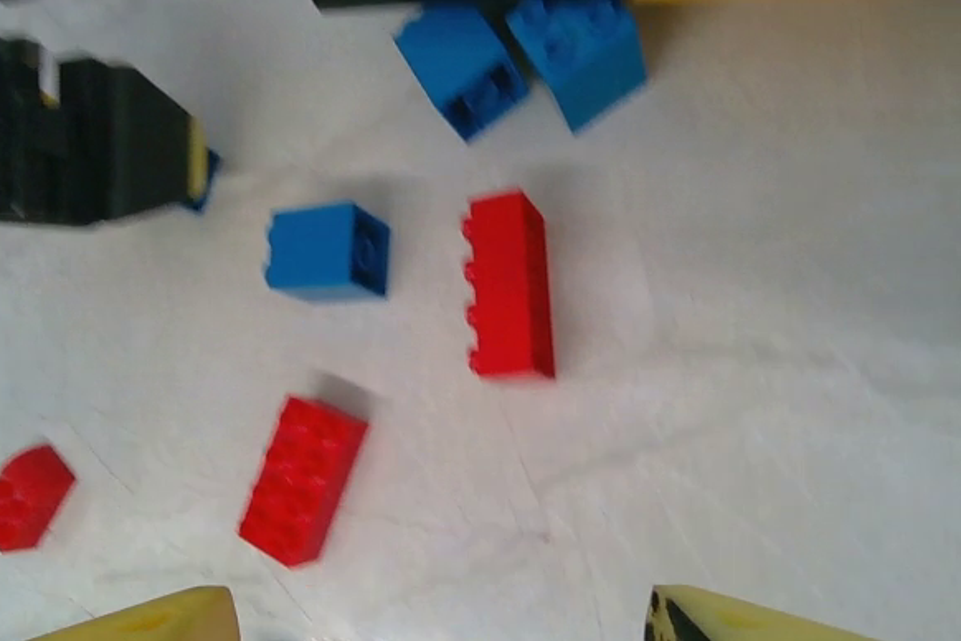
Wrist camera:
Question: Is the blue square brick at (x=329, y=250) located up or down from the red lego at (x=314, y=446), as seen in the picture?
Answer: Up

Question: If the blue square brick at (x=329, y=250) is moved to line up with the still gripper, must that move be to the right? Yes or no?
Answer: Yes

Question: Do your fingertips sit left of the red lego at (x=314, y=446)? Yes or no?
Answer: No

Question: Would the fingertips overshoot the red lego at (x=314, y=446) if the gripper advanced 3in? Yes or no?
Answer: No

